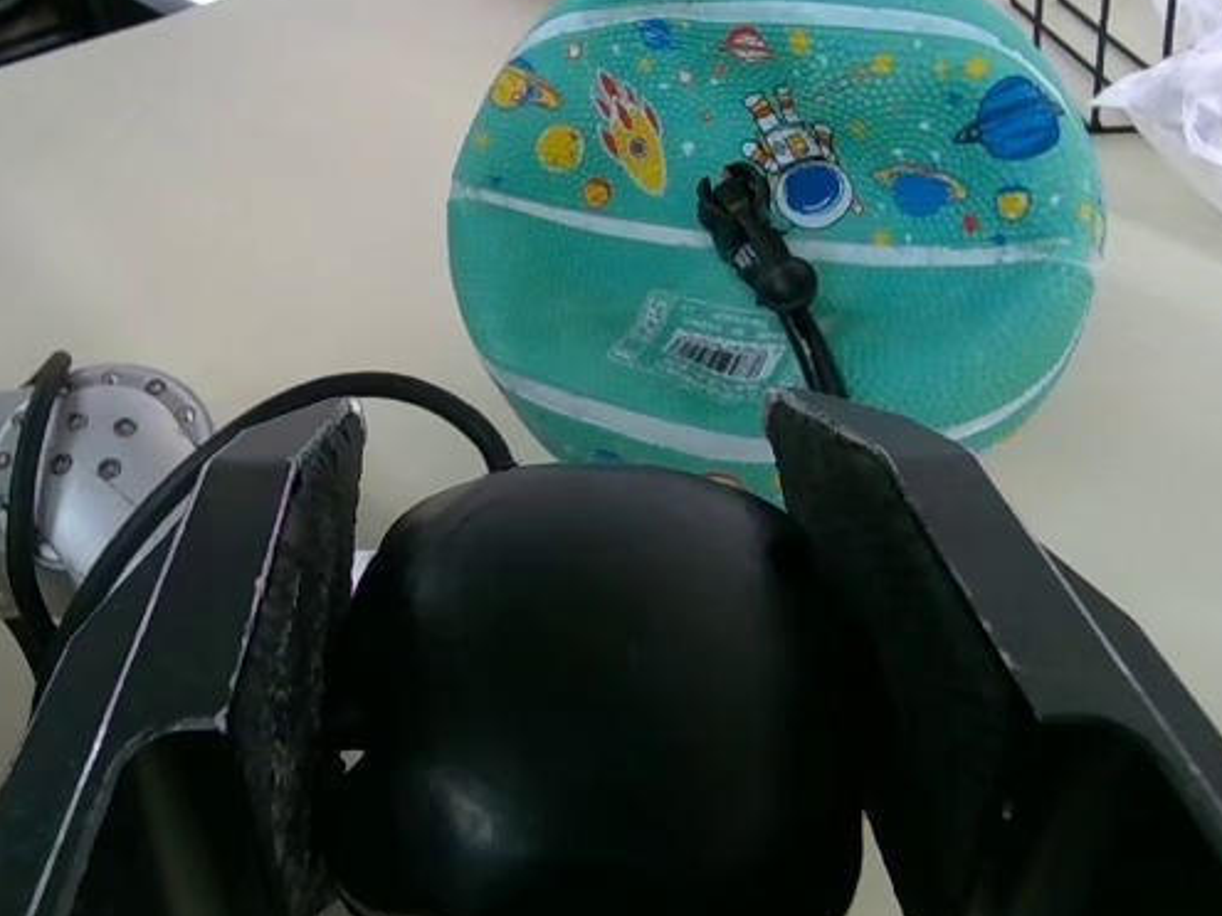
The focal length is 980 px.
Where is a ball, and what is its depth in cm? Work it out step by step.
Position in the image: (922, 151)
Endpoints: (459, 158), (1092, 267)
Apparent size = √((1092 − 459)² + (267 − 158)²) = 642 px
Real size ≈ 16.6 cm
Distance from the camera = focal length × real size / apparent size = 980 × 16.6 / 642 = 25.3 cm
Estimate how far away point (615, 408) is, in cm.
26.7
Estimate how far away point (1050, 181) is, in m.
0.230
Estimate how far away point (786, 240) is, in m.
0.253
